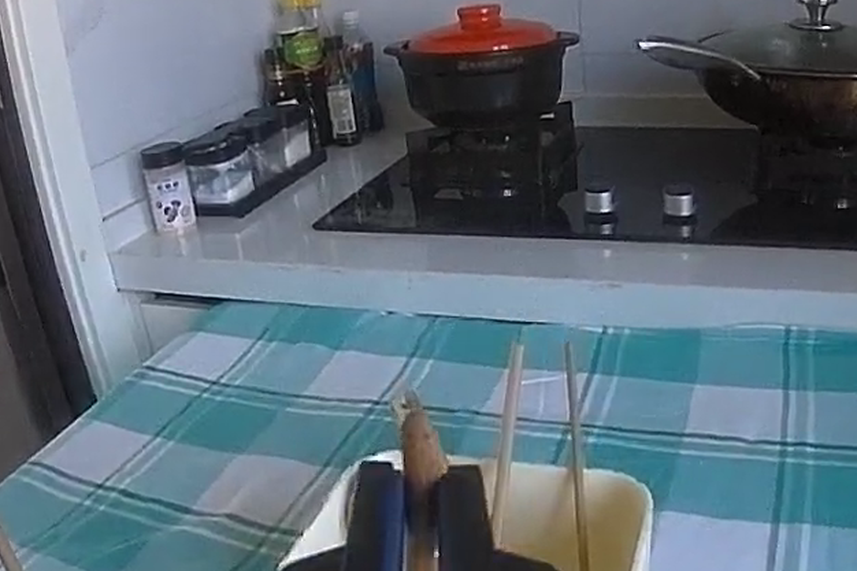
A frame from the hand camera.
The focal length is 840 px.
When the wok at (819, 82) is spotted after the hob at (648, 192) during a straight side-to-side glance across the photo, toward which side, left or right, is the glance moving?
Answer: right
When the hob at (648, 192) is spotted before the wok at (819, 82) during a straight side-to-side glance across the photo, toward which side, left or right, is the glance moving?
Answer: right
